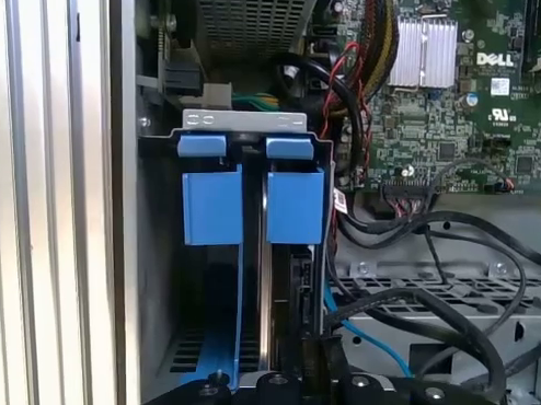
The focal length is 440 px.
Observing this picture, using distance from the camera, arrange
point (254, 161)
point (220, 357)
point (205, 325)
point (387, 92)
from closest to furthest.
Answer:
point (254, 161), point (220, 357), point (205, 325), point (387, 92)

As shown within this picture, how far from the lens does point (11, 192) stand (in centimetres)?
29.9

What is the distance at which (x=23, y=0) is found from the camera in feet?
0.966

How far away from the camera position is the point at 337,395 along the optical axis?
0.108 m

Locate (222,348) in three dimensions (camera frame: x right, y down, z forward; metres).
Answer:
(-0.025, 0.076, 0.222)

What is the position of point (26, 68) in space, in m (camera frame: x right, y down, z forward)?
(-0.165, -0.091, 0.297)

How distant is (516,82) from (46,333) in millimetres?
376

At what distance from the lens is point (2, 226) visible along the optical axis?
0.984 feet

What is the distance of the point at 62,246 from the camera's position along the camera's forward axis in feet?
0.999

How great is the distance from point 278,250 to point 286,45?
131 mm

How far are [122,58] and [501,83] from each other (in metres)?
0.264

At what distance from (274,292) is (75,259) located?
0.645 feet

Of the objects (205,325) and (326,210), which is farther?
(205,325)

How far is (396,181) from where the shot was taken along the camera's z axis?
29.9 centimetres

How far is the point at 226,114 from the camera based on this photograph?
15.6 cm

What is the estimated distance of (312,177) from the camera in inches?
6.23

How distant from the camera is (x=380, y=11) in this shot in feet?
0.721

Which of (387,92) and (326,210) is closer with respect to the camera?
(326,210)

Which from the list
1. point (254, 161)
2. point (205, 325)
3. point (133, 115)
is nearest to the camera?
point (133, 115)

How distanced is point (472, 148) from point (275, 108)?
0.157 metres

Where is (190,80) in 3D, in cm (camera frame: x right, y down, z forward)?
(-3.1, -4.7, 17.1)

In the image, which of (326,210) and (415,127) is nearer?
(326,210)

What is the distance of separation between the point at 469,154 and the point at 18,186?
1.032 ft
